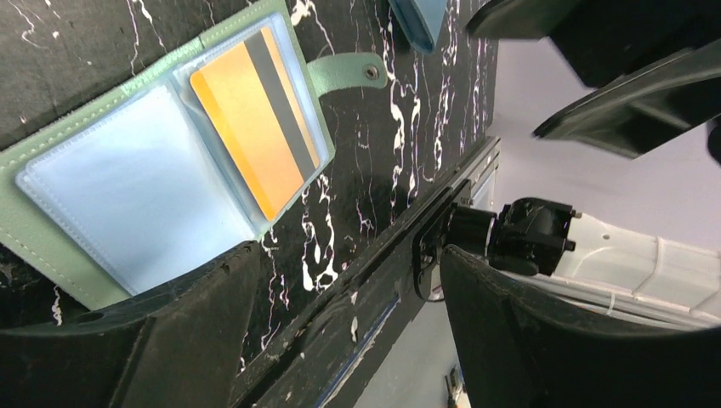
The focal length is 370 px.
jaw tips to the tan-golden credit card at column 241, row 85 forward along the gripper's pointing direction (centimetres): 7.1
the tan-golden credit card left/right of gripper: left
